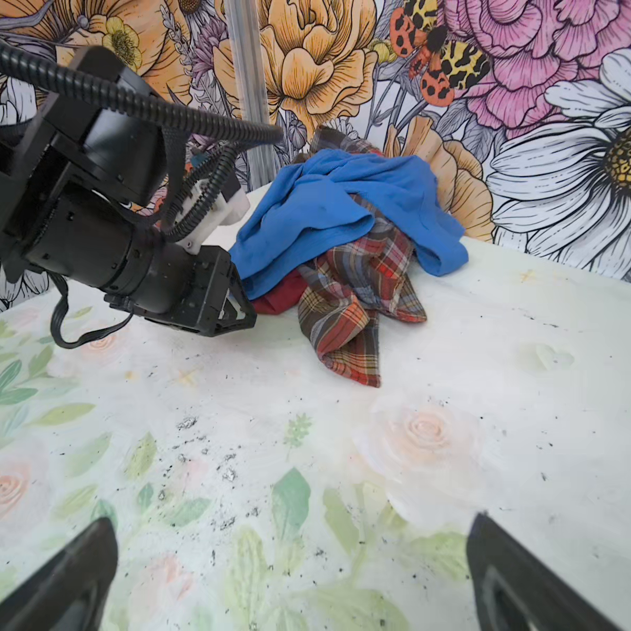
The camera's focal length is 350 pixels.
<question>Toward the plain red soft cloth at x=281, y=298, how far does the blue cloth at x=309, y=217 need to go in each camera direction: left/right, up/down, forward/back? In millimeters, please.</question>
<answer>left 33 mm / down 84 mm / forward 28 mm</answer>
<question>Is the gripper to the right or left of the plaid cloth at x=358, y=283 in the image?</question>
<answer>left</answer>
